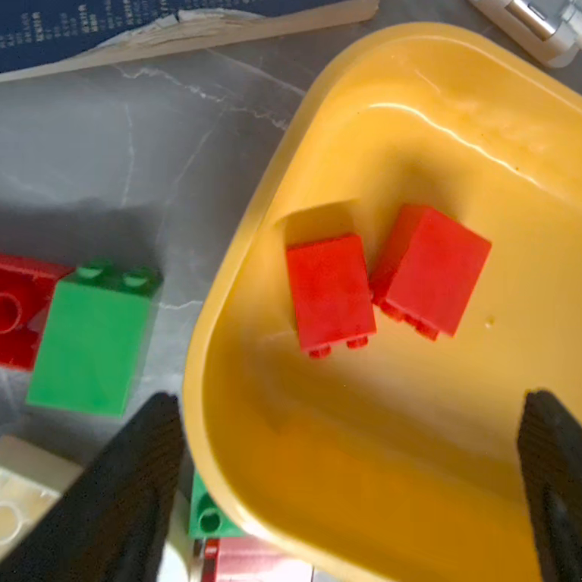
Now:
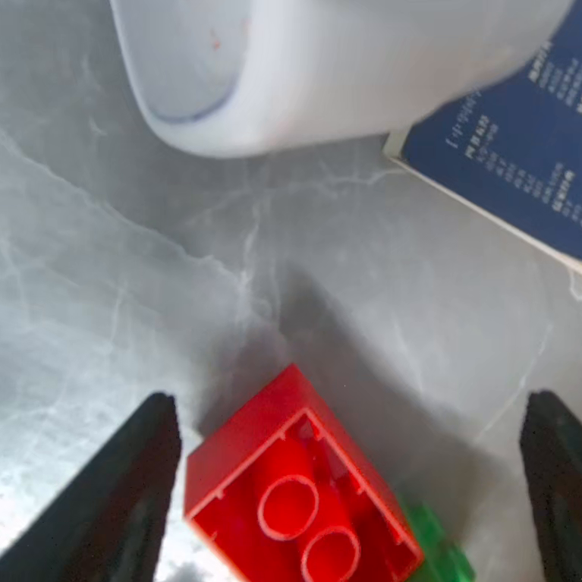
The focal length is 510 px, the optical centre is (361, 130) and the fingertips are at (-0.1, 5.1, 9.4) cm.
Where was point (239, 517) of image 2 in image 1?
out of view
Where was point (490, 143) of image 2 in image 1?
out of view
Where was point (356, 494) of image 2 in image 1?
out of view
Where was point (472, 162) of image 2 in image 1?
out of view
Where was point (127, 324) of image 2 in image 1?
out of view
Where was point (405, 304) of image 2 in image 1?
[9, 163]
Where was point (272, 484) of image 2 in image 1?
out of view
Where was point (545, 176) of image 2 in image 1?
[19, 27]
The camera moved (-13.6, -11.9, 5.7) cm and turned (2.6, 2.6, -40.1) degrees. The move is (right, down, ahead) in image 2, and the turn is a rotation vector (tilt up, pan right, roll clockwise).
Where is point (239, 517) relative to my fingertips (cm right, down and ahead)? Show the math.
Match in image 1: out of view, so can't triangulate
Estimated depth ≈ 11.1 cm
Right of the camera ≈ -2.7 cm
Down from the camera ≈ 7.9 cm
Offset = (right, down, depth) - fingertips = (-2.7, 7.9, 11.1) - (-0.1, 5.1, 9.4) = (-2.6, 2.8, 1.7) cm
Would the fingertips close on that exact spot? no
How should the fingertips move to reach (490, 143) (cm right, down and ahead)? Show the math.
Match in image 1: out of view, so can't triangulate
Estimated depth ≈ 13.2 cm
Right of the camera = (x - centre x) × depth / focal length = (490 - 361) × 13.2 / 510 = 3.3 cm
Down from the camera = (y - centre y) × depth / focal length = (143 - 130) × 13.2 / 510 = 0.3 cm
Offset = (right, down, depth) - fingertips = (3.3, 0.3, 13.2) - (-0.1, 5.1, 9.4) = (3.4, -4.8, 3.8) cm
Would the fingertips close on that exact spot? no
